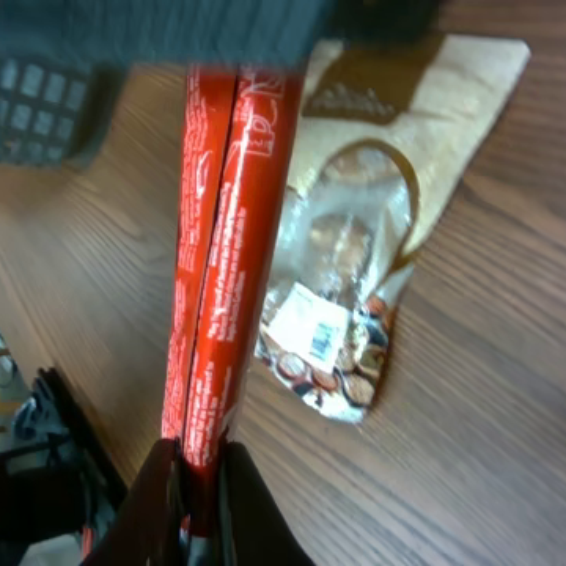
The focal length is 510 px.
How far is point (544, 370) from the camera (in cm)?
24.3
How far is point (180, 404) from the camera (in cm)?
8.6
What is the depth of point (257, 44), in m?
0.061
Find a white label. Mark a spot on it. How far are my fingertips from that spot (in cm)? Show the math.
Where the fingertips would meet: pixel (206, 467), depth ≈ 9.5 cm
White label: pixel (308, 327), depth ≈ 30.5 cm
Ahead = object depth − fingertip depth = 30.5 − 9.5 = 21.0 cm
Right of the fingertips ≈ 6.1 cm
Down from the fingertips ≈ -0.7 cm
Straight-line distance = √(ahead² + right² + down²) = √(21.0² + 6.1² + (-0.7)²) = 21.9 cm
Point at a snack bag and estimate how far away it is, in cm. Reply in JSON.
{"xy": [403, 102], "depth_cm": 28.4}
